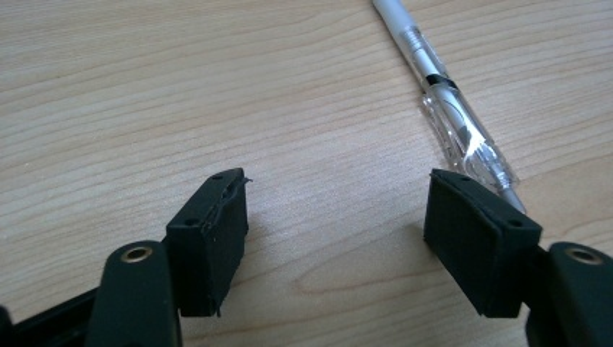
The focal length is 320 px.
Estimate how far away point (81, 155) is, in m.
0.125
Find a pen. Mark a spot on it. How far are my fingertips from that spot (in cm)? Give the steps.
Where the fingertips would meet: pixel (333, 194), depth ≈ 11.4 cm
Pen: pixel (453, 120), depth ≈ 12.6 cm
Forward = object depth − fingertip depth = 12.6 − 11.4 = 1.2 cm
Right of the fingertips ≈ 4.9 cm
Down from the fingertips ≈ -2.9 cm
Distance = √(forward² + right² + down²) = √(1.2² + 4.9² + (-2.9)²) = 5.8 cm
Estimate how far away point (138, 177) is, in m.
0.120
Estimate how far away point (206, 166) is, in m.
0.122
